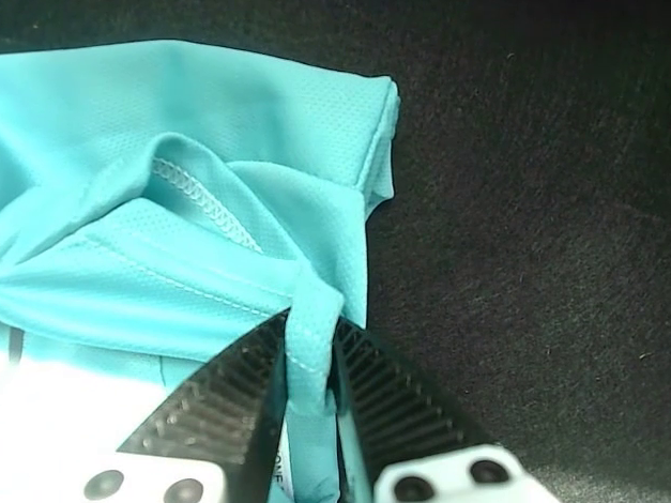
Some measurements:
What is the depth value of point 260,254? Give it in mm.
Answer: Point 260,254 lies at roughly 148 mm from the camera.
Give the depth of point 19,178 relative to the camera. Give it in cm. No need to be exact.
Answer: From the lens, point 19,178 is about 15 cm away.
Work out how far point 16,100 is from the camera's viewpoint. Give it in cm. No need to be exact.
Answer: Point 16,100 is at a depth of 14 cm.
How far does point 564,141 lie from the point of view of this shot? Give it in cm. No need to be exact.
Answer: The camera sees point 564,141 at a depth of 17 cm.
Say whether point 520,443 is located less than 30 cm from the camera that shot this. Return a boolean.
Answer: true
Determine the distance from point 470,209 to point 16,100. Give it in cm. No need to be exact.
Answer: The 3D distance between point 470,209 and point 16,100 comes to 15 cm.
